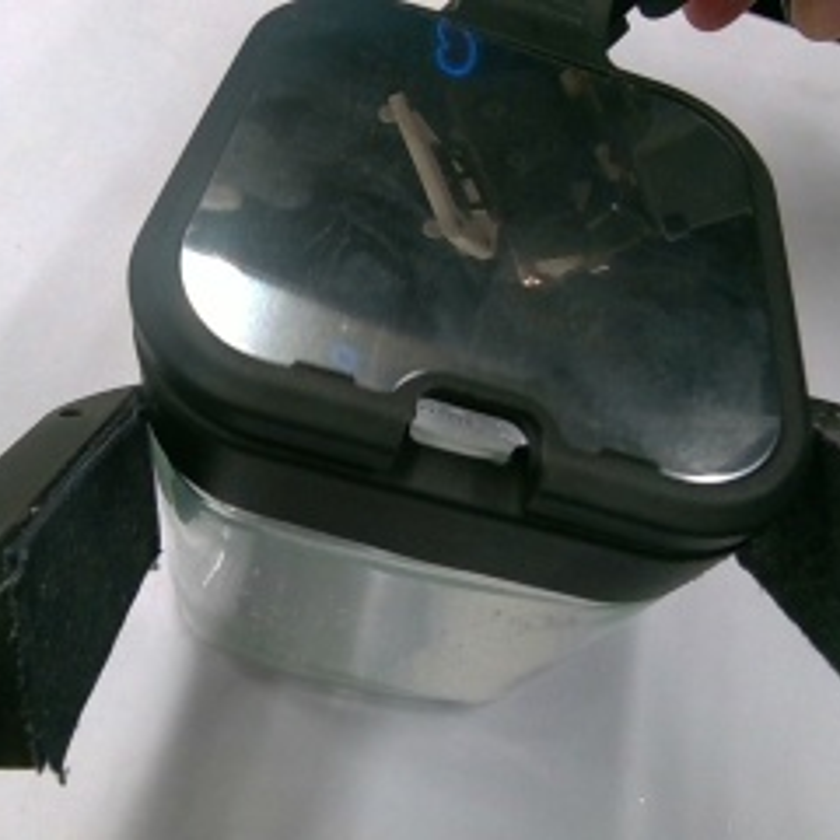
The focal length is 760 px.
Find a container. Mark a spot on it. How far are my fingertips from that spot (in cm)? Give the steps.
Where the fingertips would meet: at (438, 433), depth ≈ 11.2 cm
Container: at (467, 337), depth ≈ 7.3 cm
Ahead = object depth − fingertip depth = 7.3 − 11.2 = -3.9 cm
Right of the fingertips ≈ -0.1 cm
Down from the fingertips ≈ -1.0 cm
Distance = √(ahead² + right² + down²) = √((-3.9)² + (-0.1)² + (-1.0)²) = 4.0 cm
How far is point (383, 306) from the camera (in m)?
0.073
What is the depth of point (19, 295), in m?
0.174
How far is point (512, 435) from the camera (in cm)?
7.1
